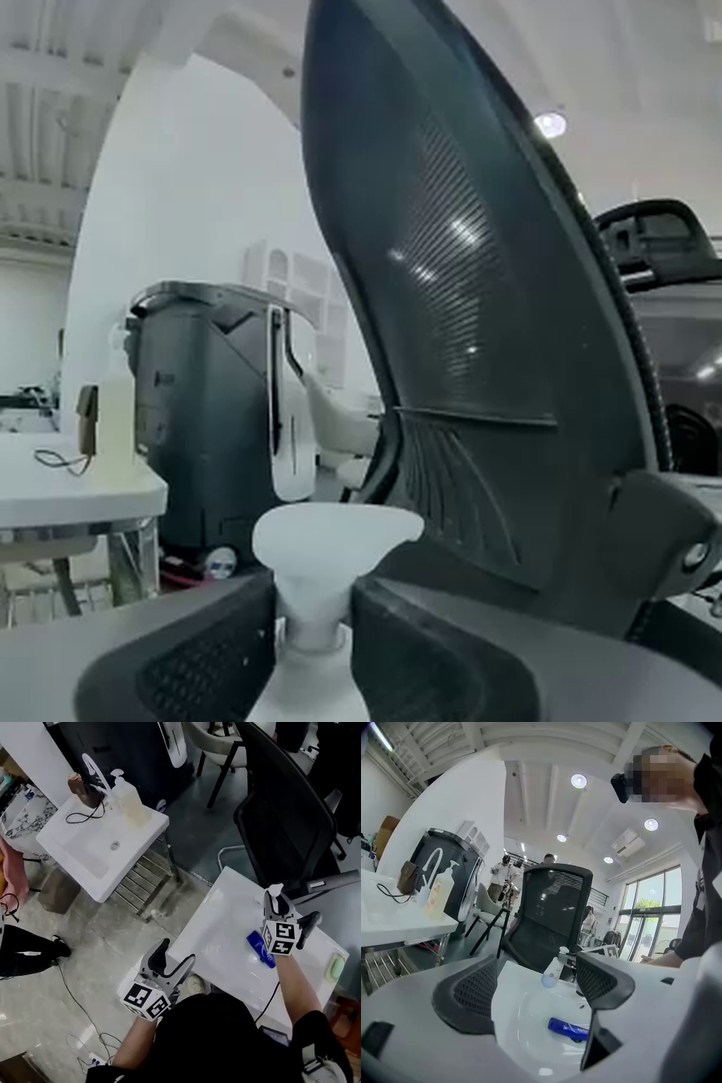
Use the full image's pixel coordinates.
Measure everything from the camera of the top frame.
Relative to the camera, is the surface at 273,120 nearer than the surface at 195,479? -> Nope.
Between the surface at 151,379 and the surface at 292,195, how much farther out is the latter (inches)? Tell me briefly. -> The gap is 76.0 inches.
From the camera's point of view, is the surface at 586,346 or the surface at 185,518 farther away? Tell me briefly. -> The surface at 185,518.
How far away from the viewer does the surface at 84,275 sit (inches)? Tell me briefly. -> Approximately 42.9 inches.
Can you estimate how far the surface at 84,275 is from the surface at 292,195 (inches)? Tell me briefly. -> Somewhere around 88.3 inches.
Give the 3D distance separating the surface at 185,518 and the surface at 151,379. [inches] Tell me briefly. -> Around 19.7 inches, point to point.
